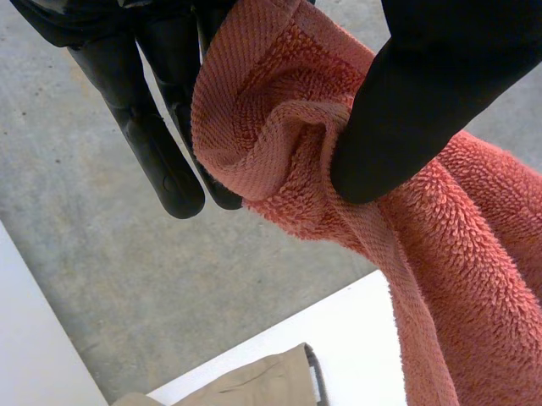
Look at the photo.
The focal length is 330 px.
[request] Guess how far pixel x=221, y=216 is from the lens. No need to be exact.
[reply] 0.66 m
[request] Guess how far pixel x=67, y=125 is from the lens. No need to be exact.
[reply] 0.58 m
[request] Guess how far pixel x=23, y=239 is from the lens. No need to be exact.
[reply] 0.58 m
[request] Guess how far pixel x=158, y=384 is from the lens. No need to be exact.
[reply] 0.65 m
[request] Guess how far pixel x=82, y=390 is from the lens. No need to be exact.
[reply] 0.58 m
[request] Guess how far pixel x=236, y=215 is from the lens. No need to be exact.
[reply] 0.66 m
